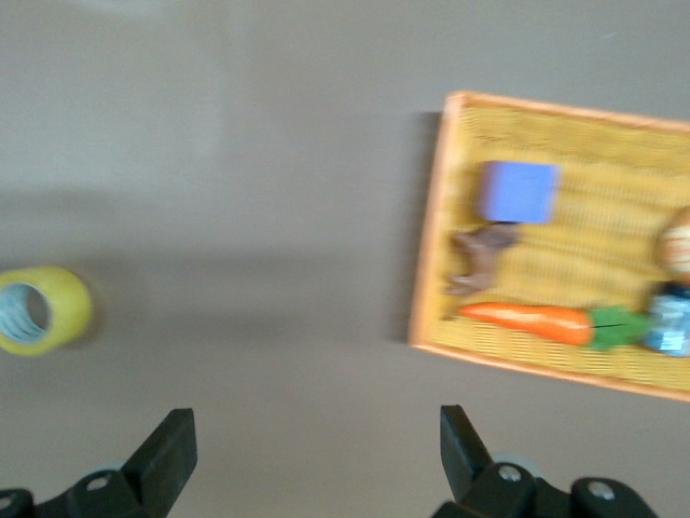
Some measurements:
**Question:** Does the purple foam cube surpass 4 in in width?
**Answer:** no

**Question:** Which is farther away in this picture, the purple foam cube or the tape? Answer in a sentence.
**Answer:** Measured from the camera, the farther of the purple foam cube and the tape is the tape.

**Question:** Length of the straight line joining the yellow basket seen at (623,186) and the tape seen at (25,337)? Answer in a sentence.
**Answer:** The vector from the yellow basket seen at (623,186) to the tape seen at (25,337) has a length of 29.6 in.

